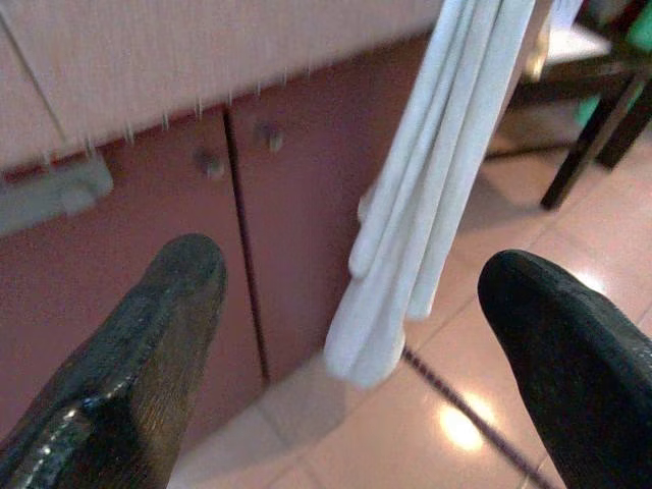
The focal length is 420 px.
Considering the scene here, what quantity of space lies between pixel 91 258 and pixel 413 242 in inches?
12.26

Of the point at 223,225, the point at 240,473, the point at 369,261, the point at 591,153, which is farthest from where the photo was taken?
the point at 591,153

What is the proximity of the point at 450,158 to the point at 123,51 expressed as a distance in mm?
292

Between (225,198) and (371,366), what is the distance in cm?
40.0

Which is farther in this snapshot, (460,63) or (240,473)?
(240,473)

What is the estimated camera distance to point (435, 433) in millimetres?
730

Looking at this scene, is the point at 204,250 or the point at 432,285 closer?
the point at 204,250

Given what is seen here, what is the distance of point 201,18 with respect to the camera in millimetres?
208

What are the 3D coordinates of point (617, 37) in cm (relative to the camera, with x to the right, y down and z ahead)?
(60.7, -43.8, 85.5)

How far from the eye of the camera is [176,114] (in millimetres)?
234

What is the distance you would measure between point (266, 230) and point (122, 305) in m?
0.387

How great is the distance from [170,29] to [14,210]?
0.152m

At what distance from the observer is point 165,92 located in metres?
0.219

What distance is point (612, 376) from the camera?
61mm

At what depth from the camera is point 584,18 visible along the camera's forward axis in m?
0.890

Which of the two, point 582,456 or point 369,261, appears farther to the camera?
point 369,261

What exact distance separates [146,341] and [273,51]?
0.755ft

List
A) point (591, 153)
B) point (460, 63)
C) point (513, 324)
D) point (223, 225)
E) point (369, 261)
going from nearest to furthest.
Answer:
point (513, 324) → point (460, 63) → point (223, 225) → point (369, 261) → point (591, 153)

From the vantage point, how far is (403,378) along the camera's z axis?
784 mm

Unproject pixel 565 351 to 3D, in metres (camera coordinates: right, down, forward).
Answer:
(0.042, 0.019, 0.071)

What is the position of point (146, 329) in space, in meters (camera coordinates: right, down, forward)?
(-0.028, 0.013, 0.063)

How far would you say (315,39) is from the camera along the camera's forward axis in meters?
0.265

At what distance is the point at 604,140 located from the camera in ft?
3.001
